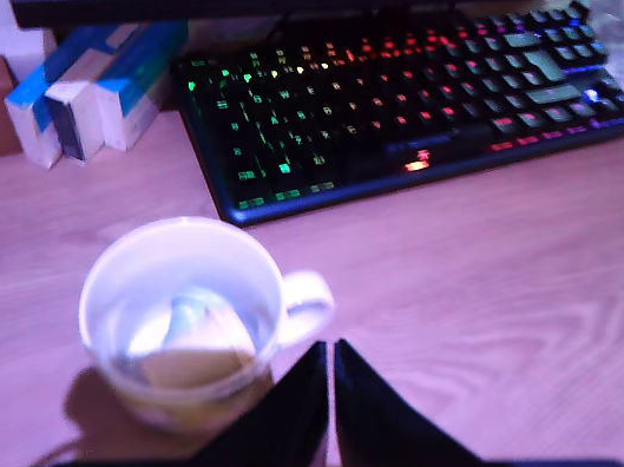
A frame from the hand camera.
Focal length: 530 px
### Quick one: the coffee cup at x=117, y=276 nearer the lens than the point at x=289, y=136?
Yes.

### Is the point at x=43, y=364 farther from the camera than the point at x=374, y=304?
No.

### Depth estimate for the point at x=99, y=30, please. [centimeters] Tell me briefly.
About 34.5 cm.

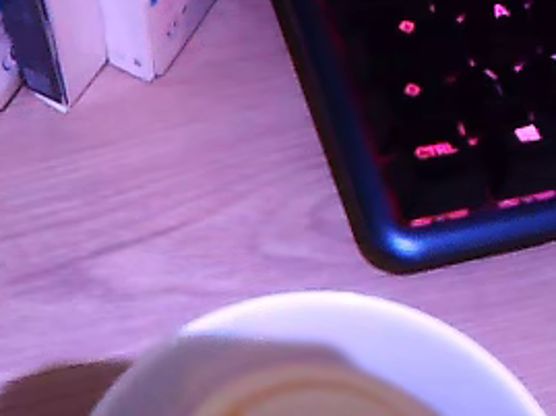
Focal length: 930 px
### Depth estimate for the point at x=536, y=1, please. [centimeters] Tell me briefly.
About 25.5 cm.

